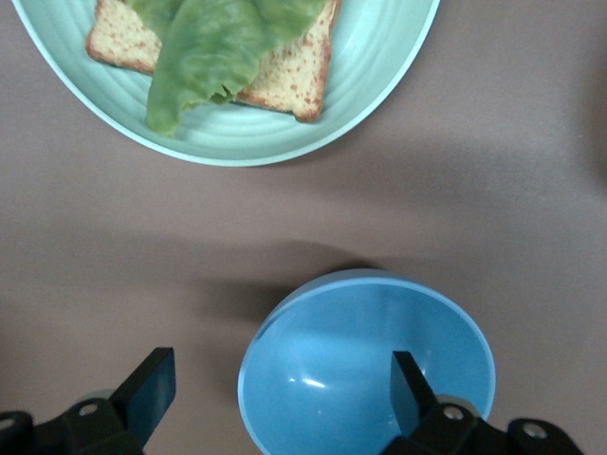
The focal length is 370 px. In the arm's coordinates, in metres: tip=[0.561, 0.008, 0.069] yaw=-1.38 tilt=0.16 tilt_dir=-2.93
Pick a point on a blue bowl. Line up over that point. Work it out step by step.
Blue bowl: at (315, 376)
Spot straight below the gripper: (288, 309)
Gap right in the image: about 0.015 m
Gap up in the image: about -0.053 m
Image right, in the arm's axes = (cos(yaw), sin(yaw)) = (cos(-1.38), sin(-1.38)) = (0.190, -0.982)
Image up, in the arm's axes = (-sin(yaw), cos(yaw)) = (0.982, 0.190)
Move = gap right * image right + gap up * image up = 0.015 * (0.190, -0.982) + (-0.053) * (0.982, 0.190) = (-0.049, -0.025) m
Goal = tip + move = (0.561, 0.008) + (-0.049, -0.025) = (0.512, -0.017) m
Length of the move = sqrt((-0.049)^2 + (-0.025)^2) = 0.055 m
Lined up before moving (within 0.02 m)? 0.055 >= 0.02, so no
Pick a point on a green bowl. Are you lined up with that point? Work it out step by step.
Green bowl: at (377, 35)
Spot straight below the gripper: (288, 309)
Gap right in the image: about 0.051 m
Gap up in the image: about 0.151 m
Image right, in the arm's axes = (cos(yaw), sin(yaw)) = (cos(-1.38), sin(-1.38)) = (0.190, -0.982)
Image up, in the arm's axes = (-sin(yaw), cos(yaw)) = (0.982, 0.190)
Move = gap right * image right + gap up * image up = 0.051 * (0.190, -0.982) + 0.151 * (0.982, 0.190) = (0.158, -0.021) m
Goal = tip + move = (0.561, 0.008) + (0.158, -0.021) = (0.719, -0.013) m
Length of the move = sqrt(0.158^2 + (-0.021)^2) = 0.159 m
Lined up (within 0.02 m)? 0.159 >= 0.02, so no
